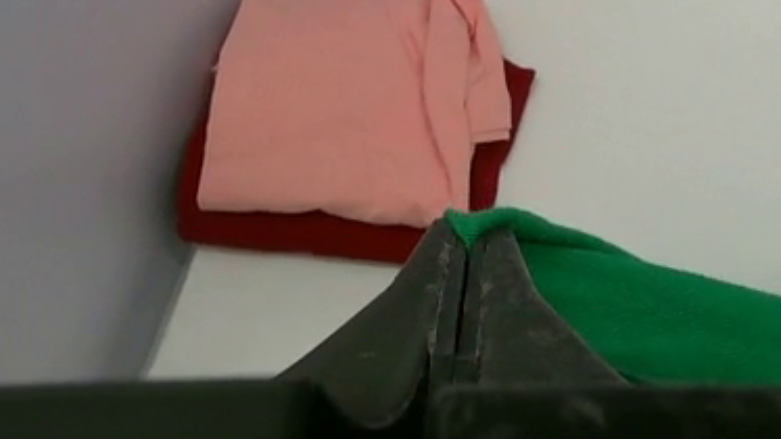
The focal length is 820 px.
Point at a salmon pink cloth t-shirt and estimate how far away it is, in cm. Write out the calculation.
Pixel: (358, 101)
Opposite edges: (213, 88), (511, 112)
Span in pixels = √((511 - 213)² + (112 - 88)²) = 299 px
Physical span ≈ 23.4 cm
Depth = focal length · physical span / span in pixels = 820 · 23.4 / 299 = 64.2 cm
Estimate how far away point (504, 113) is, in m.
0.658
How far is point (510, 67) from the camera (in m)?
0.692
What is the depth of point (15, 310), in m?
0.504
